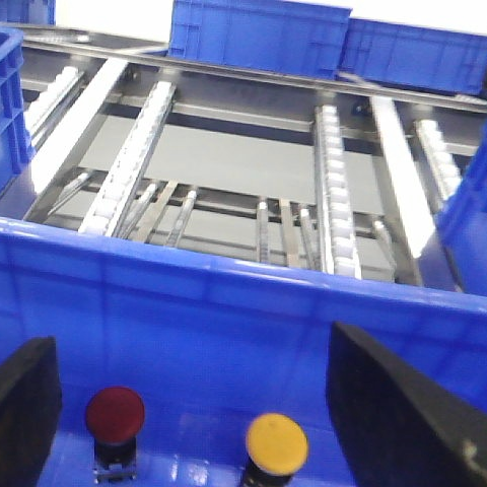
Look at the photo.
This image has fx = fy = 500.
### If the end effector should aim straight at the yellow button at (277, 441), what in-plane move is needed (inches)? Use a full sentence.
The gripper is lined up with the yellow button at (277, 441) once it moves 2.2 in right and 6.5 in down.

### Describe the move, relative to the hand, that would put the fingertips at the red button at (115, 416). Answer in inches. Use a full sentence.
The arm brings its fingertips to the red button at (115, 416) by translating the gripper 1.9 in left, 6.1 in down and 6.4 in forward.

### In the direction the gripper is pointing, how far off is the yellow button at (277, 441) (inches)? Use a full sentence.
Measured along the approach axis, the fingertips are short of the yellow button at (277, 441) by 6.1 in.

